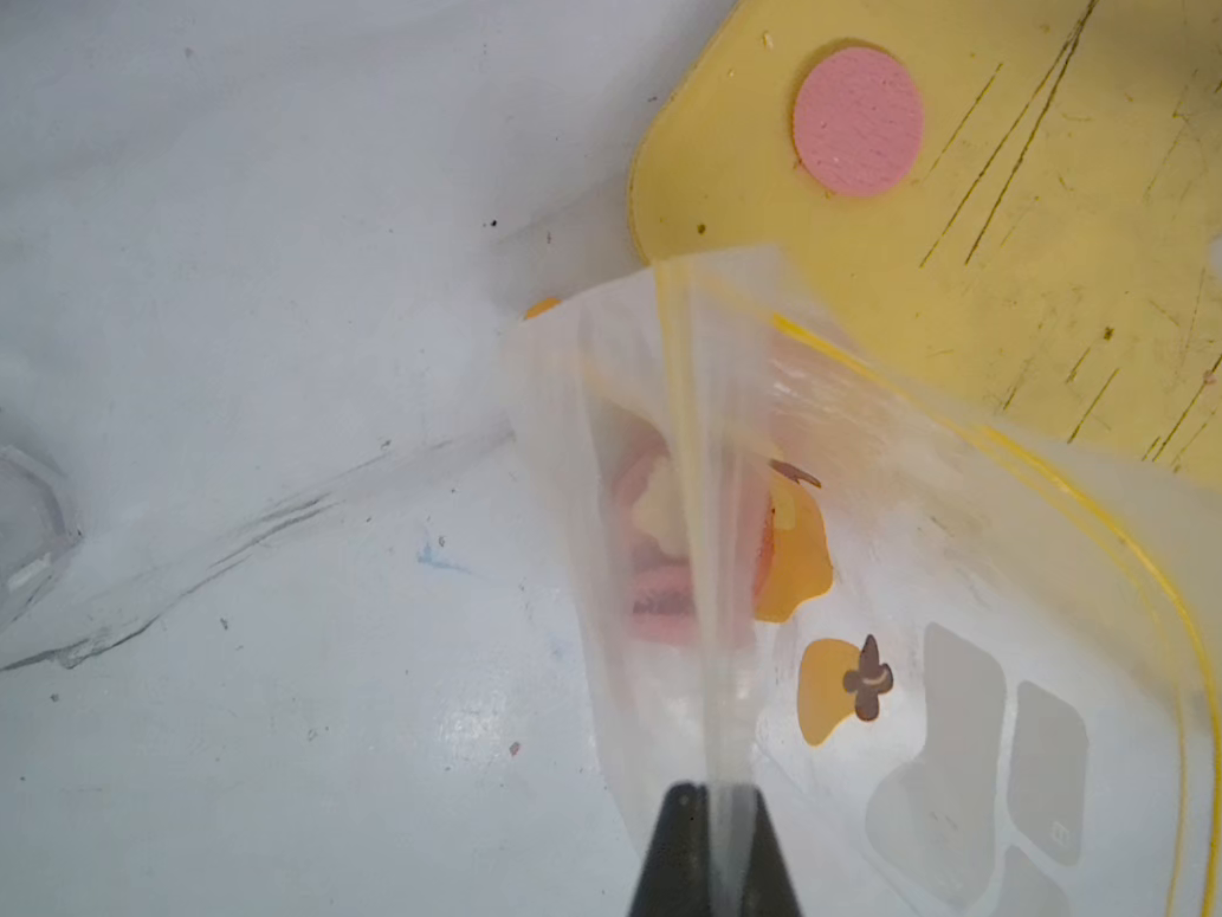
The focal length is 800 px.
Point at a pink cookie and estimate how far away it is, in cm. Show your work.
Location: (861, 97)
Edge pixels: (793, 121), (923, 121)
Span in the image = 923 - 793 = 130 px
Actual span: about 4.2 cm
Distance = focal length * actual span / span in the image = 800 * 4.2 / 130 = 25.8 cm
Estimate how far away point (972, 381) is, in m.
0.273
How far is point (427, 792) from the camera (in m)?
0.270
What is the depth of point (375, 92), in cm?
23.6
